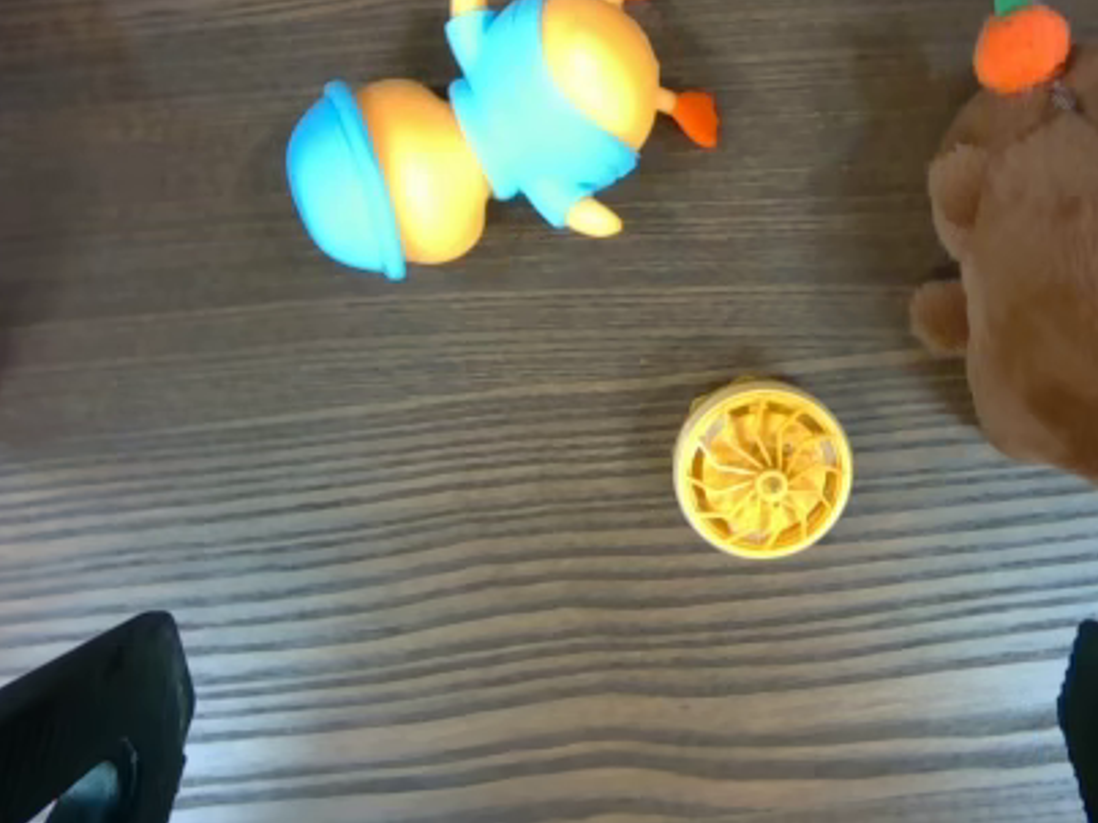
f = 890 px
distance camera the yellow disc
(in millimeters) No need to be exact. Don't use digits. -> Two hundred fifty-one millimetres
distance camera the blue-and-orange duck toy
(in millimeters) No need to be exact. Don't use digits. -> Two hundred twenty-four millimetres
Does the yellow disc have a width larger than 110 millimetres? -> No
